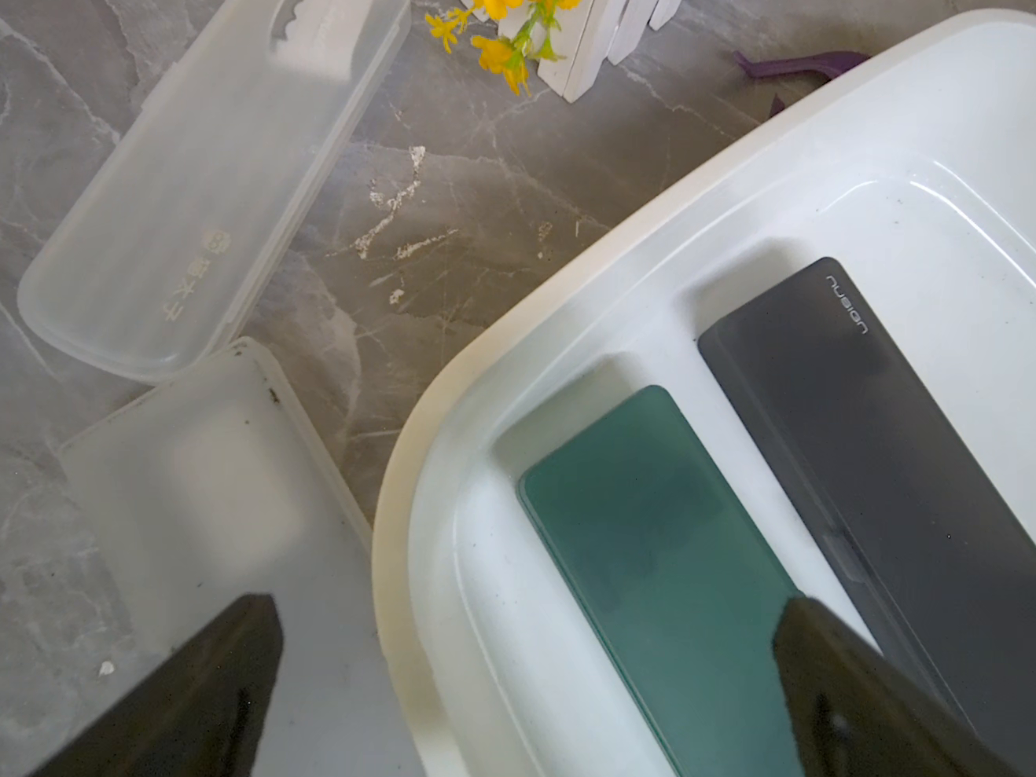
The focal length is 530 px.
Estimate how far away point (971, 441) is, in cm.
24.8
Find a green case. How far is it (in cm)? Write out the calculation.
Position in the image: (679, 583)
Opposite edges: (614, 665), (782, 568)
Apparent span = √((782 - 614)² + (665 - 568)²) = 194 px
True span ≈ 7.1 cm
Distance = focal length · true span / apparent span = 530 · 7.1 / 194 = 19.4 cm
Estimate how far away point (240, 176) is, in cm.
23.5
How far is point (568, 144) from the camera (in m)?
0.268
